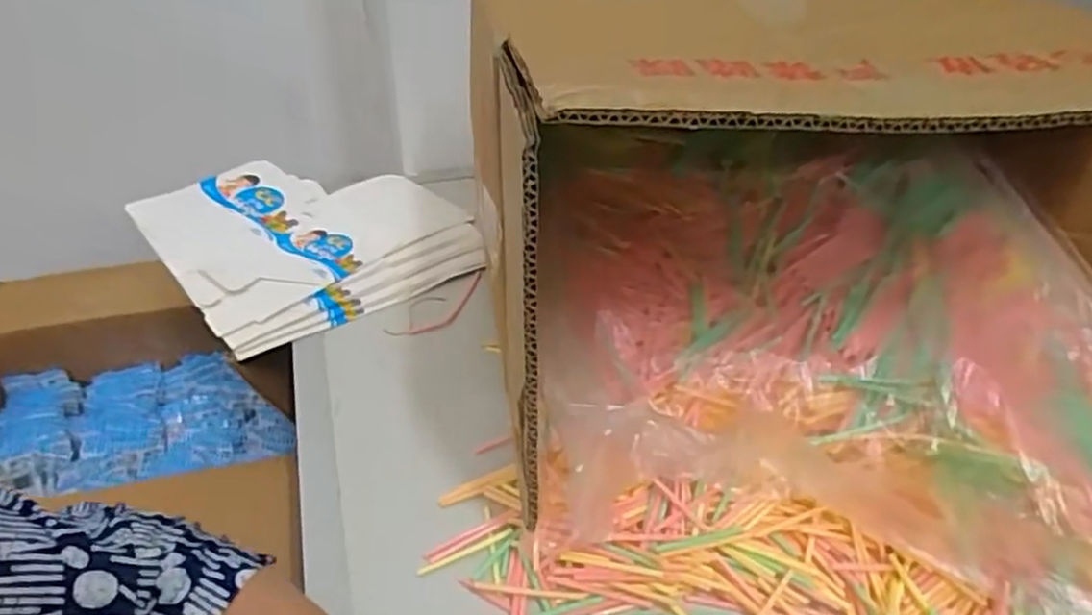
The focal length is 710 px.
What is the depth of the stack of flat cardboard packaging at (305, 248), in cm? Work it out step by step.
Edges: (193, 305), (461, 208)
Actual span ≈ 28.3 cm
Span in pixels = √((461 − 193)² + (305 − 208)²) = 285 px
Depth = focal length × actual span ÷ span in pixels = 710 × 28.3 ÷ 285 = 70.5 cm
